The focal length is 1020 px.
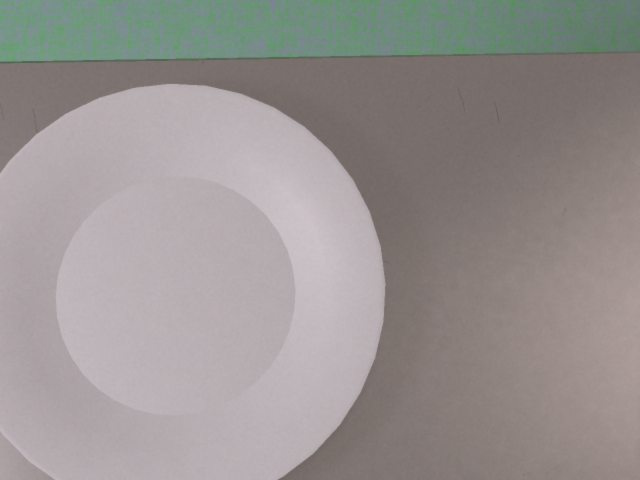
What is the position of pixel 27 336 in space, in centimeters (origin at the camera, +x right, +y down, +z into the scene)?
(-17.9, 5.9, 62.3)

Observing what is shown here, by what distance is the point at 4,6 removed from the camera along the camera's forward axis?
1669 millimetres

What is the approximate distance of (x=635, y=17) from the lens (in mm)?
1656

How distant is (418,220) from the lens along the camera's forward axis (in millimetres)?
643

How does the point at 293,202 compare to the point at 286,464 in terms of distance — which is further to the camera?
the point at 293,202

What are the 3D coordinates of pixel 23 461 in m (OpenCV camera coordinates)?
(-0.181, 0.135, 0.620)

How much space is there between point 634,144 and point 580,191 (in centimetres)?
4.7

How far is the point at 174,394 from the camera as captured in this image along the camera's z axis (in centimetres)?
62.2

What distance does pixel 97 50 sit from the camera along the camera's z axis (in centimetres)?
165.5

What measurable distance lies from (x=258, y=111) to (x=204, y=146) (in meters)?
0.041

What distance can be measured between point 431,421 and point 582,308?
0.118 m

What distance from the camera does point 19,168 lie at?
629mm

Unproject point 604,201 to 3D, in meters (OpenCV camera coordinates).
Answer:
(0.180, -0.024, 0.644)

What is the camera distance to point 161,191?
644mm

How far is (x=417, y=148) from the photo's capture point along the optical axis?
65.1cm

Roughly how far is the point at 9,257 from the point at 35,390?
0.274 feet

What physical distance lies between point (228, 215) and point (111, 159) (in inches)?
3.22

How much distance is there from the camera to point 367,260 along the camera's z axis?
618mm

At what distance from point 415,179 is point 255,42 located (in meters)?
1.059

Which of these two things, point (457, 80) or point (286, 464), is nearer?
point (286, 464)
